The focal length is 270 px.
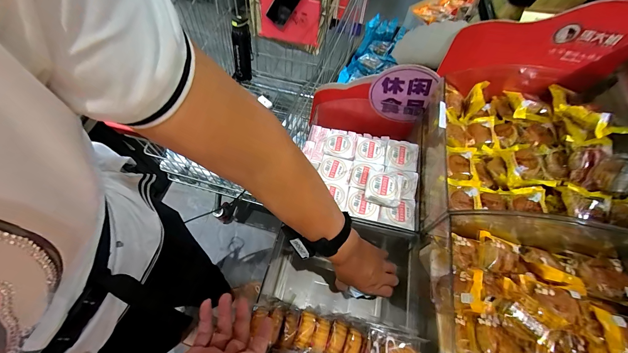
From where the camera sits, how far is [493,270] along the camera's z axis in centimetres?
38.4

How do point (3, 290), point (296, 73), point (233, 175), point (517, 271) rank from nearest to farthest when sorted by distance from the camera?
point (3, 290), point (233, 175), point (517, 271), point (296, 73)

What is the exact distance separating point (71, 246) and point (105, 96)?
0.119 m

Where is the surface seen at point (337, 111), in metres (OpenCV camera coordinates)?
(0.061, -0.173, 0.719)

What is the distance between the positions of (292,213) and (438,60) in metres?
0.423

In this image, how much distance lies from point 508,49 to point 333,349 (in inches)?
21.81

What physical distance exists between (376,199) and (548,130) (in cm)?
30.5

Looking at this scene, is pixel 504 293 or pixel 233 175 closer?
pixel 233 175

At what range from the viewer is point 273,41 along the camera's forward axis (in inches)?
43.18

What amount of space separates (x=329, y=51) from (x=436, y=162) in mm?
767

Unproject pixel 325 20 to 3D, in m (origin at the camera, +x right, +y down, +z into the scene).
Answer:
(0.042, -0.576, 0.996)

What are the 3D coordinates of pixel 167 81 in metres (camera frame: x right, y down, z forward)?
(-0.097, -0.063, 0.178)

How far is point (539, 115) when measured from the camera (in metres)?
0.473

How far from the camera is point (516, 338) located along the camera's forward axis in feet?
1.076

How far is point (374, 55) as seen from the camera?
75.8 cm

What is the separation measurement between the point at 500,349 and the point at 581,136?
0.344 metres

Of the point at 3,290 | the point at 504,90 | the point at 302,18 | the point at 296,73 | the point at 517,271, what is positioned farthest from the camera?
the point at 296,73

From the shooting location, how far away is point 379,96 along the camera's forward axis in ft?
2.014

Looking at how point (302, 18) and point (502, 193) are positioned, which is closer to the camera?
point (502, 193)

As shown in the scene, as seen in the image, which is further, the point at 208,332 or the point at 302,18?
the point at 302,18

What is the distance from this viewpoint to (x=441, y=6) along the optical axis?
2.854 feet

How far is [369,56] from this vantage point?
2.501ft

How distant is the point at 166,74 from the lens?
0.578ft
